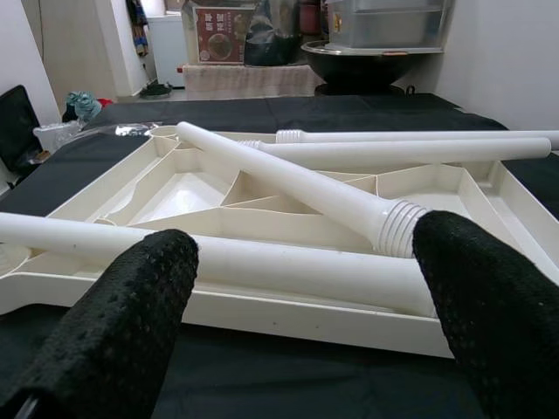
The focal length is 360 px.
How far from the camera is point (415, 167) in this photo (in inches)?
16.49

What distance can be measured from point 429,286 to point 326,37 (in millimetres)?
1201

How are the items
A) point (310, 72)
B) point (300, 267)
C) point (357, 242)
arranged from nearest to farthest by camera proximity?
1. point (300, 267)
2. point (357, 242)
3. point (310, 72)

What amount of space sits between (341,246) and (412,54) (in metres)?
0.745

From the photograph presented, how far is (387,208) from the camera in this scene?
27.8 centimetres

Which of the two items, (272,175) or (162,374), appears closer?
(162,374)

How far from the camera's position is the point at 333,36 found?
39.39 inches

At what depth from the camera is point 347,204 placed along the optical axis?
0.301 meters

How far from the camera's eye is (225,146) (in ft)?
1.395

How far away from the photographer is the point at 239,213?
0.336 m

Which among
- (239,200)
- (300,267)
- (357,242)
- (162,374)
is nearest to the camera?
(162,374)

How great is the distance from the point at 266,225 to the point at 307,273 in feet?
0.360

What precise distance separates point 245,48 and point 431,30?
57.7 cm

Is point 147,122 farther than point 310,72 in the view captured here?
No

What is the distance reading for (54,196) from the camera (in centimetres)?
40.2

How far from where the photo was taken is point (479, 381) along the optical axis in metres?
0.072

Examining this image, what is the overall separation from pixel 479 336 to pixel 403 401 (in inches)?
6.21

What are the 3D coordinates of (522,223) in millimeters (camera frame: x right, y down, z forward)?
(235, 13, 349)

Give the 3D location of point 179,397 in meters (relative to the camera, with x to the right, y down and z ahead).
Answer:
(-0.060, 0.109, 0.206)

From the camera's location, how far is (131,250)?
8.2cm

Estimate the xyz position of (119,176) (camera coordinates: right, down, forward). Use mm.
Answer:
(-189, -39, 410)

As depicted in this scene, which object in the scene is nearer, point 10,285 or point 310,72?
point 10,285

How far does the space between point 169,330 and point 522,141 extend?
1.463ft
